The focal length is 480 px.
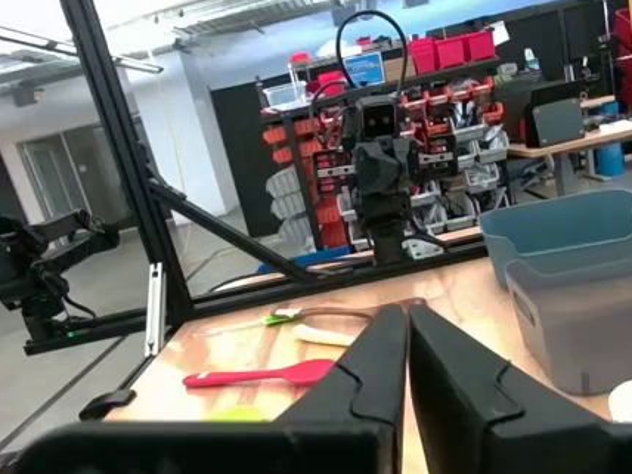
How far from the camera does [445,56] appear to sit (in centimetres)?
221.2

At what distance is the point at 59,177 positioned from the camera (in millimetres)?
5045

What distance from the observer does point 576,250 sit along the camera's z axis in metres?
0.531

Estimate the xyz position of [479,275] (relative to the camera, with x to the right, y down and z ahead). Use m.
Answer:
(0.237, 0.056, 0.676)

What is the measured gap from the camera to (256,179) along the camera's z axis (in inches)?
180.92

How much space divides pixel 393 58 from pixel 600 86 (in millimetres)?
3448

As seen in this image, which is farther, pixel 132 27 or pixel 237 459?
pixel 132 27

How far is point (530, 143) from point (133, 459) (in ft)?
8.040

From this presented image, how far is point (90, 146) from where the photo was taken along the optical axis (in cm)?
500.2

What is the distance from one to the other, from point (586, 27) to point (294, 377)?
5319 millimetres

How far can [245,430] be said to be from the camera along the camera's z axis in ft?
0.116

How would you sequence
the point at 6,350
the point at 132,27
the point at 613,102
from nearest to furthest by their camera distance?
the point at 6,350 < the point at 613,102 < the point at 132,27

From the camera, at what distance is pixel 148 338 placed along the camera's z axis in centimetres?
72.0

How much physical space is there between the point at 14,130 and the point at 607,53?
5.899 meters

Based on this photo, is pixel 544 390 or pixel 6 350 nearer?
pixel 544 390

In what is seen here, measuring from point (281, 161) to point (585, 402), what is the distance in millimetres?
2485

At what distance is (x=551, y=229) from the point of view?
0.650 meters

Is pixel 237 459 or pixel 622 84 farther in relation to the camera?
pixel 622 84

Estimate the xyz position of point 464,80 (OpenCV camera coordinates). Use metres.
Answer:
(0.706, -0.742, 2.220)

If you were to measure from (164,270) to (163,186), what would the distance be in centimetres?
13.4

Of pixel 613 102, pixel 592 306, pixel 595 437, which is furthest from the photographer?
pixel 613 102

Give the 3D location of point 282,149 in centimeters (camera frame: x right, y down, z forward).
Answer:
(-18.0, -48.8, 271.4)

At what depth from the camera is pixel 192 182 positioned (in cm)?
525.9
